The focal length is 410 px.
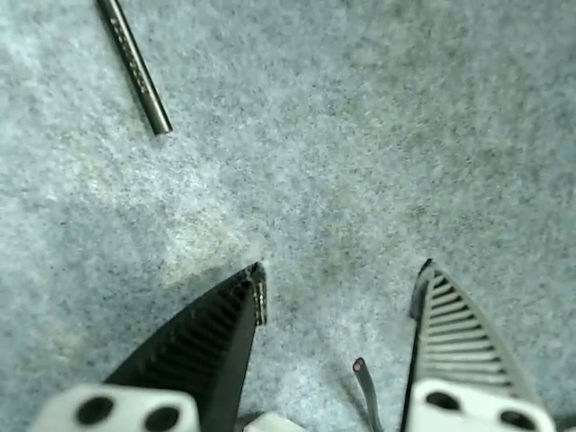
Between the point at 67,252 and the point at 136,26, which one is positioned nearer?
the point at 136,26

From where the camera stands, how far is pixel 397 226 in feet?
0.48

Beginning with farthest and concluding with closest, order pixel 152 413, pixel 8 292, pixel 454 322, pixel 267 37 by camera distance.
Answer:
pixel 8 292, pixel 267 37, pixel 454 322, pixel 152 413

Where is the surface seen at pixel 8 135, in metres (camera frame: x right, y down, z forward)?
(-0.082, -0.024, 0.120)

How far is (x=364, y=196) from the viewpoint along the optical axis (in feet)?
0.46

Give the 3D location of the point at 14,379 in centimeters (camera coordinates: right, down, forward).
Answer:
(-10.2, 6.1, 15.2)

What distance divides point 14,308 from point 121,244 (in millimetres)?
45

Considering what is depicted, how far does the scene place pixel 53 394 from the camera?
0.16 metres

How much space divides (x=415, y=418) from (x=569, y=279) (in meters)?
0.13

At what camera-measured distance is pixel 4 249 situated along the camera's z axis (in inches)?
5.21

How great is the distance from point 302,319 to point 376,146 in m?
0.07

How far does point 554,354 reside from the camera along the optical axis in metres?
0.18

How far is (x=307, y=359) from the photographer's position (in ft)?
0.54

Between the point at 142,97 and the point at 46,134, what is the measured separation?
3.4 centimetres

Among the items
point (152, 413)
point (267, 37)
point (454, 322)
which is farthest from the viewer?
point (267, 37)

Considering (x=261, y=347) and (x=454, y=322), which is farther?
(x=261, y=347)

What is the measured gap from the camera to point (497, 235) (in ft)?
0.50

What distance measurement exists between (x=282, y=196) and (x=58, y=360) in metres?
0.10

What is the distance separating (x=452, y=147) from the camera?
13.7 cm

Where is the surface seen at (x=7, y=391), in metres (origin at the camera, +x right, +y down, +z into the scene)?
(-0.106, 0.067, 0.153)

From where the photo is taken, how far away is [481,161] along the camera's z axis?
0.461ft

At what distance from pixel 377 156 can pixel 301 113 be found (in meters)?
0.03

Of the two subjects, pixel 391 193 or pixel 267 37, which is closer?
pixel 267 37
